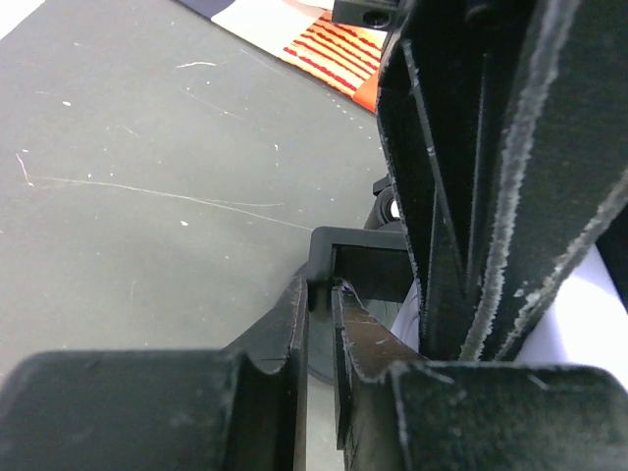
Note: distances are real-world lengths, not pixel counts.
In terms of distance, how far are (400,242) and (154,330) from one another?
0.846ft

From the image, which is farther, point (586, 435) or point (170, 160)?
point (170, 160)

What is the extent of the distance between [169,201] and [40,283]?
5.04 inches

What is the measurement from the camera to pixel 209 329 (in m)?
0.32

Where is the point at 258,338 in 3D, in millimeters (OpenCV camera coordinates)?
(-14, 23, 87)

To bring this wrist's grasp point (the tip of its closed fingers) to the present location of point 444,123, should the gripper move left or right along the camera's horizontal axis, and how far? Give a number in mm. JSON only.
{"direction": "right", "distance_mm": 22}

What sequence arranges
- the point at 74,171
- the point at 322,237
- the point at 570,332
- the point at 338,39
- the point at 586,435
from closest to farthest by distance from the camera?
the point at 586,435 → the point at 570,332 → the point at 322,237 → the point at 74,171 → the point at 338,39

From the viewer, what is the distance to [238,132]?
1.241ft

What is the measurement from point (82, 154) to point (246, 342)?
369mm

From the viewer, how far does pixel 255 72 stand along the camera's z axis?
0.40m

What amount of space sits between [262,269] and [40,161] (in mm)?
243

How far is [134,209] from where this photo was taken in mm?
351

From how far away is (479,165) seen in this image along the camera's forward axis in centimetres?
6.6

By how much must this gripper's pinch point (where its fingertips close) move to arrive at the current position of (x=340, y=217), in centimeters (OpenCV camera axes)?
(1.9, -3.6, 20.2)

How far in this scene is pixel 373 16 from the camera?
0.281 feet

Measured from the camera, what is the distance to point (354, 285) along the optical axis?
14.5 cm

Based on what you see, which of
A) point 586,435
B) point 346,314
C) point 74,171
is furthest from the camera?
point 74,171

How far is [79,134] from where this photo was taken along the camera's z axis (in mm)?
375

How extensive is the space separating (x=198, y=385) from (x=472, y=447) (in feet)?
0.08

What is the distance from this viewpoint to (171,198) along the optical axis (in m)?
0.35

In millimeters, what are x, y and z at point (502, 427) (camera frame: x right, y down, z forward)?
(15, 15, 30)

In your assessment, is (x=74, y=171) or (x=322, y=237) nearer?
(x=322, y=237)

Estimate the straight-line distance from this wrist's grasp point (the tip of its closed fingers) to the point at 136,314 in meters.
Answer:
0.24

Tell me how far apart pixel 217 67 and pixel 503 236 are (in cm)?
41.5

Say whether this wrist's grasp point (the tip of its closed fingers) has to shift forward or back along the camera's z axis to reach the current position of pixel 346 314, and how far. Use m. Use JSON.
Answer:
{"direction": "back", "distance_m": 0.046}

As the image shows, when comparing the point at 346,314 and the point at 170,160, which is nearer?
the point at 346,314

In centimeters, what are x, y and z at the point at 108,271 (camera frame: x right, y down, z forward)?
(-18.4, 3.1, 33.2)
